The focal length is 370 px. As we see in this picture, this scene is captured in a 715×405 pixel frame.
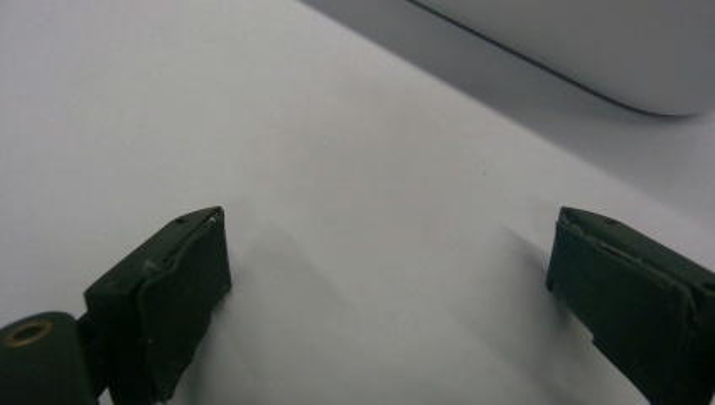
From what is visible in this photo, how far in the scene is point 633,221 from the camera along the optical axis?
10.8 centimetres

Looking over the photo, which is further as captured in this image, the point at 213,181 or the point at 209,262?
the point at 213,181

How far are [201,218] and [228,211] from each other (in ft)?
0.096

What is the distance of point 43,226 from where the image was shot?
0.108 metres

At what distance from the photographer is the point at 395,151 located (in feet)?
0.393

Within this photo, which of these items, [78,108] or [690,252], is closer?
[690,252]

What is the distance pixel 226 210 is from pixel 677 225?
134 mm

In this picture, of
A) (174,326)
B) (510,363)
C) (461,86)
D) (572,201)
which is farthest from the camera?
(461,86)

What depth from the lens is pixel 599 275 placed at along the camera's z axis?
70 mm

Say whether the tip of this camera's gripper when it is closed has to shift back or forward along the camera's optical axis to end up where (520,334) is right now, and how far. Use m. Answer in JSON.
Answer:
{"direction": "back", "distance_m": 0.018}

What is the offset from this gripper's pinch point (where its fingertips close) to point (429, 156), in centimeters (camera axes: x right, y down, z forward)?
(1.5, -2.1, 0.7)

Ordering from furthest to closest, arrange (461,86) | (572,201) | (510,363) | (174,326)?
(461,86) > (572,201) > (510,363) > (174,326)

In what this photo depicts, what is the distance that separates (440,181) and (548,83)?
0.060m

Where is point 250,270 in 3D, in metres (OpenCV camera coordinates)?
(-0.030, 0.019, 0.102)

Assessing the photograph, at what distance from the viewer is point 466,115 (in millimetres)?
127

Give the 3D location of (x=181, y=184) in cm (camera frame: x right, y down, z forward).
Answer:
(-5.5, -0.5, 11.4)

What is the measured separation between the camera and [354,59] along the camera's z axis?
13.9 cm

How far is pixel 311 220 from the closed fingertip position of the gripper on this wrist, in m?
0.023

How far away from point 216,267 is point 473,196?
0.247 ft

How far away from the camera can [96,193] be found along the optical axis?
0.370 feet

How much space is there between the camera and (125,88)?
132 millimetres

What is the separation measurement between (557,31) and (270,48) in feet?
0.335

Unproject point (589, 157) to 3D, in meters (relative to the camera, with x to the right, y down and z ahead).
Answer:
(0.076, -0.014, 0.118)

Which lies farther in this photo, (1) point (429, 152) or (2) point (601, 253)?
(1) point (429, 152)

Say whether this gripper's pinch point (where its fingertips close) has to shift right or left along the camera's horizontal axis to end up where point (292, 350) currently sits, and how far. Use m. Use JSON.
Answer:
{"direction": "left", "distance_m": 0.025}

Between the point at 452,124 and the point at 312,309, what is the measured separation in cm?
7.6

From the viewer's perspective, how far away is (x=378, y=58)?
0.457 feet
